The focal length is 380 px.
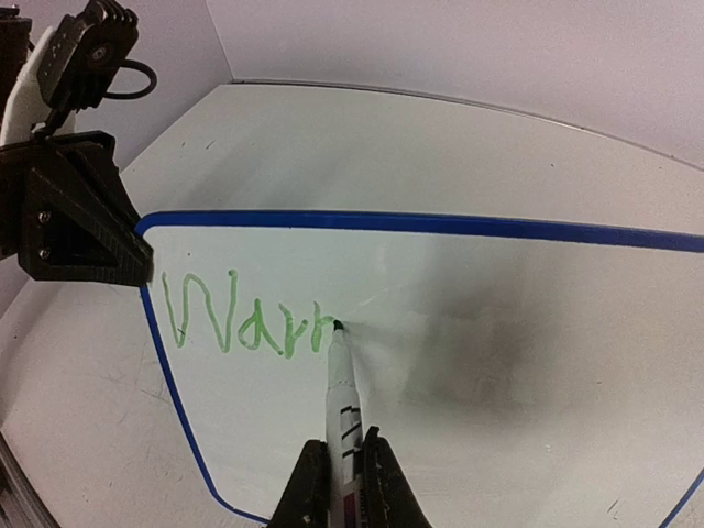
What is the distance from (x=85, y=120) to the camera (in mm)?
508

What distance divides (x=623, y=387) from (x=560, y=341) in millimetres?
40

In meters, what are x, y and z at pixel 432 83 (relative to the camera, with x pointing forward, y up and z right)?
(0.552, 0.295, 0.143)

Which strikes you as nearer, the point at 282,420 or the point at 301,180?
the point at 282,420

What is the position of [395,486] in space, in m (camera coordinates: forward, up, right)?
(0.068, -0.045, 0.011)

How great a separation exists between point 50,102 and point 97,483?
1.067 feet

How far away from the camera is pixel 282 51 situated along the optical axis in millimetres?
643

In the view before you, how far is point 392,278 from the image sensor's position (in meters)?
0.126

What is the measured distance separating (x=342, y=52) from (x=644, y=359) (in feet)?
2.090

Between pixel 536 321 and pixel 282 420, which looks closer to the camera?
pixel 536 321

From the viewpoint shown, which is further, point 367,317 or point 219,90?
point 219,90

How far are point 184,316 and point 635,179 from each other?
1.621 feet

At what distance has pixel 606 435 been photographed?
0.125 metres

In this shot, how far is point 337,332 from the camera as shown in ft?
0.455

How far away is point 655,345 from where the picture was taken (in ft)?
0.350

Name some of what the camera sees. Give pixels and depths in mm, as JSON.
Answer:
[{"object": "marker", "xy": [341, 407], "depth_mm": 101}]

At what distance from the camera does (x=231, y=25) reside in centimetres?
64.5

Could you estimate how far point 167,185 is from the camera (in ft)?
1.707
